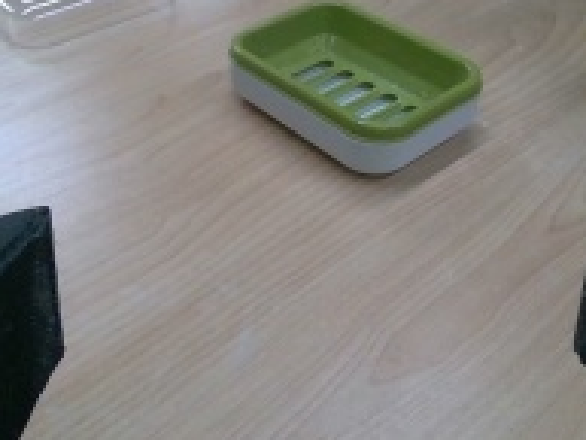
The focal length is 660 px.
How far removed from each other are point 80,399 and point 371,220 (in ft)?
0.529

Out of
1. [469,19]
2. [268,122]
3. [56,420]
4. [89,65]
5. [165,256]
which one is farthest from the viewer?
[469,19]

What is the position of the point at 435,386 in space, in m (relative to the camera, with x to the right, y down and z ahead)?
(0.056, 0.066, 0.262)

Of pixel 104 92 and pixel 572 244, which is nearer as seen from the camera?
pixel 572 244

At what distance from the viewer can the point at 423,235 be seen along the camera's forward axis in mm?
324

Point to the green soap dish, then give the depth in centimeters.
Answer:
[353, 80], 40.6 centimeters

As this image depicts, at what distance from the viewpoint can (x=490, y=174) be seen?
35.6cm

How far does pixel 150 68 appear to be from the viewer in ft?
1.433

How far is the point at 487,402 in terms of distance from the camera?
258 millimetres

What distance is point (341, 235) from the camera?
1.061ft

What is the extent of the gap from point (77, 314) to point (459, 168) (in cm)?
21.1

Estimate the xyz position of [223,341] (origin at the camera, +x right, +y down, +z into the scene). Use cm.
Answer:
(-3.0, 5.2, 27.7)

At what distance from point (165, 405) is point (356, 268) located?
0.108 metres

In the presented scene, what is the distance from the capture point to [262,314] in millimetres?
288

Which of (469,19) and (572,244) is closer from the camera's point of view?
(572,244)

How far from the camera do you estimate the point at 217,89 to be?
41.8cm

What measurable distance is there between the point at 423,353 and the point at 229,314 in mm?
84

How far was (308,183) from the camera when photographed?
1.151ft
